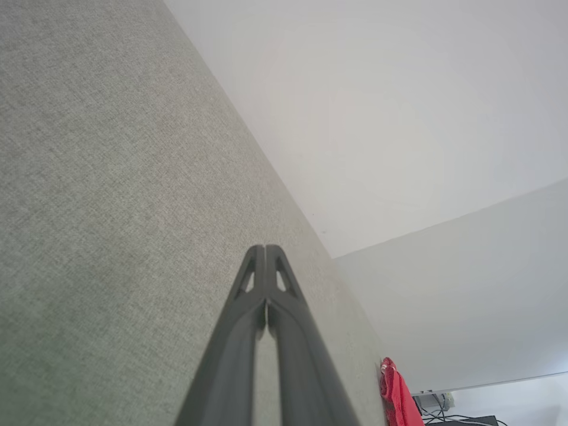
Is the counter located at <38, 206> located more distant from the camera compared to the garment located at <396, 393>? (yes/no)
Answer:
no
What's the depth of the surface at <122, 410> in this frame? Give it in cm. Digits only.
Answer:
14.1
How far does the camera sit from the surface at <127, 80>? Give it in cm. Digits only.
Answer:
21.2
